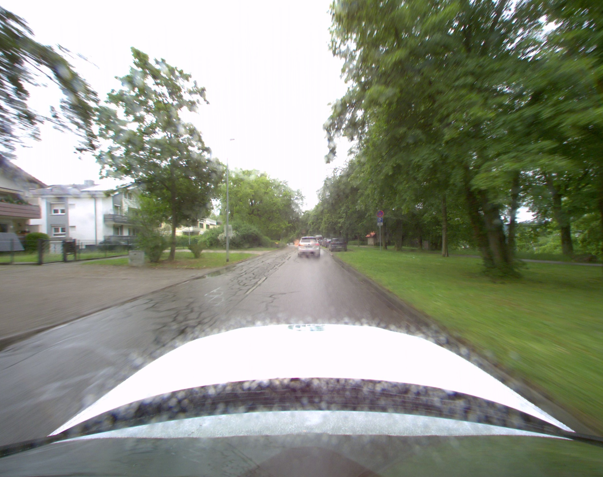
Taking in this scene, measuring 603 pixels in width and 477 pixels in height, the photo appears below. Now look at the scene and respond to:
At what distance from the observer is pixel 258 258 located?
2057cm

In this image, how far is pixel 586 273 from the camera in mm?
10432

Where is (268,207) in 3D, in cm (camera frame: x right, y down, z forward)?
(-609, -570, 4334)

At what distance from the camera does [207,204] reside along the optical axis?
16.6 m

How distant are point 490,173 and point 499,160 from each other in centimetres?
57

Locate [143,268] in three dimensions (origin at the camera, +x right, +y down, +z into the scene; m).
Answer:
(-8.55, 1.59, 12.68)

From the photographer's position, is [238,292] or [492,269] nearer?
[238,292]

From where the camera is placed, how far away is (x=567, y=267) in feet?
40.1

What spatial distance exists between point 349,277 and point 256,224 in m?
33.0

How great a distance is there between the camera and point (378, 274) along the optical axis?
8.17m

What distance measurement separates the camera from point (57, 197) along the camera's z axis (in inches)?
1150

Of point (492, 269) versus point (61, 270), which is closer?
point (492, 269)

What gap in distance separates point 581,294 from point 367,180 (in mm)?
7191

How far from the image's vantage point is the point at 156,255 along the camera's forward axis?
14236mm

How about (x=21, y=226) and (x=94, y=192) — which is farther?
(x=94, y=192)

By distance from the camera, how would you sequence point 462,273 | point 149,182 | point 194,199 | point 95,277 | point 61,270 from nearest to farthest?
point 462,273 < point 95,277 < point 61,270 < point 149,182 < point 194,199

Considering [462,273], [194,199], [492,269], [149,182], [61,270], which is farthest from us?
[194,199]

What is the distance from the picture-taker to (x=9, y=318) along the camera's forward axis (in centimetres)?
499

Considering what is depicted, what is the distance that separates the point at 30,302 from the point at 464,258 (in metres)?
21.8

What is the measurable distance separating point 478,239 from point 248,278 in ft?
28.8

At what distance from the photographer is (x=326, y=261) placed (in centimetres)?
1528

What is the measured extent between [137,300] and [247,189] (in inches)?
1304

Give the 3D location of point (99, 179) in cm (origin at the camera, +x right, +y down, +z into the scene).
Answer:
(-1223, -354, 1414)
